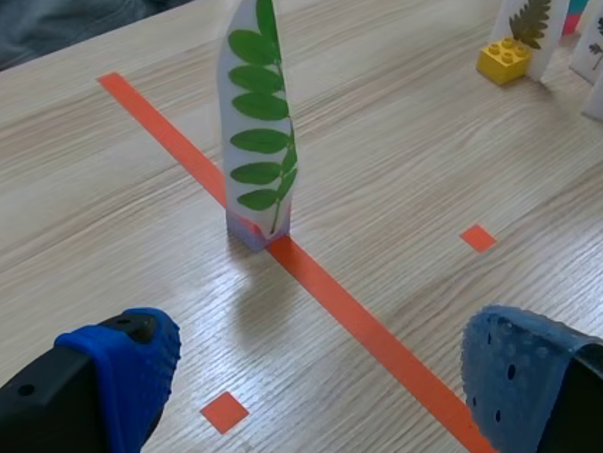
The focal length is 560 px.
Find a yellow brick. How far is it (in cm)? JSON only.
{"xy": [505, 59], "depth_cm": 48.9}
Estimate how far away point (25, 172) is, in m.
0.428
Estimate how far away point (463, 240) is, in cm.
39.8
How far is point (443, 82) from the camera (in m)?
0.505
